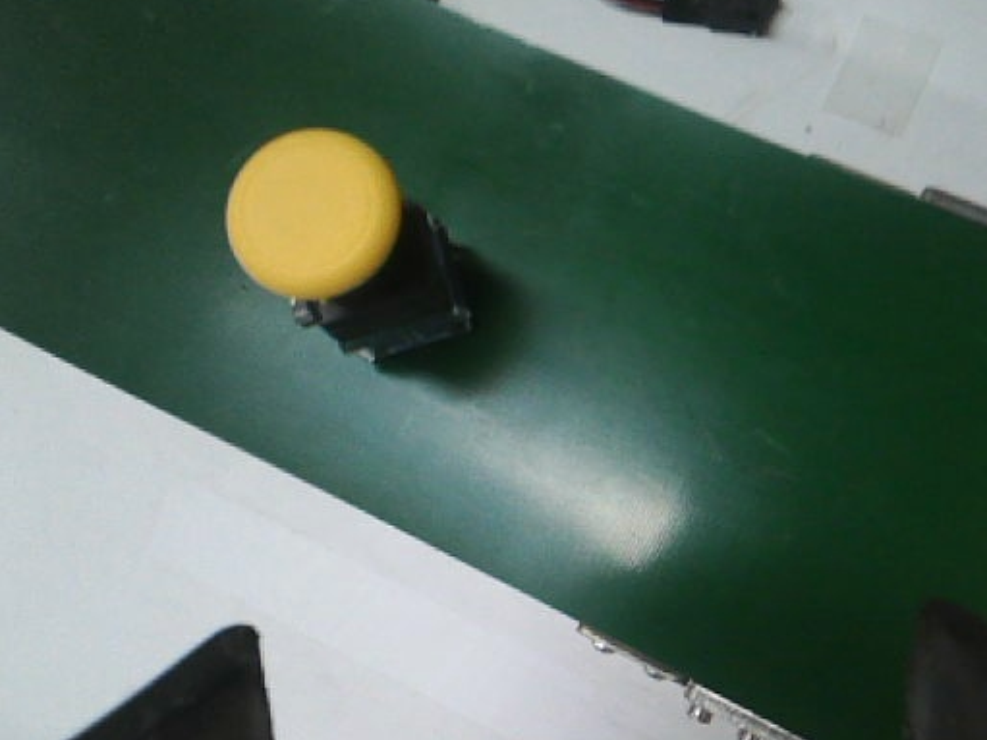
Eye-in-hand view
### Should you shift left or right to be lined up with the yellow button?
Left.

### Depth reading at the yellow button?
20.4 centimetres.

